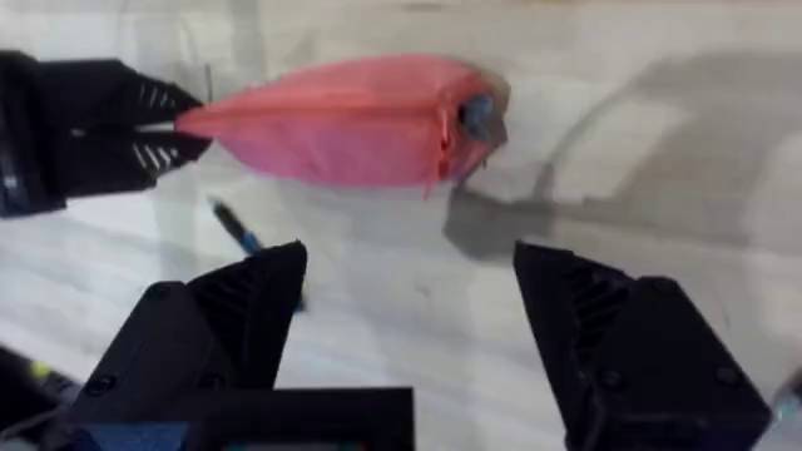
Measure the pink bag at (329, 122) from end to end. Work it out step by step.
Physical span ~ 20.7 cm
Opposite edges: (177, 126), (476, 119)
Span in pixels = sqrt((476 - 177)**2 + (126 - 119)**2) = 299 px
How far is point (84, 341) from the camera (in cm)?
58.8
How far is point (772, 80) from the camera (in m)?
0.26
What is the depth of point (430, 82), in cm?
27.2
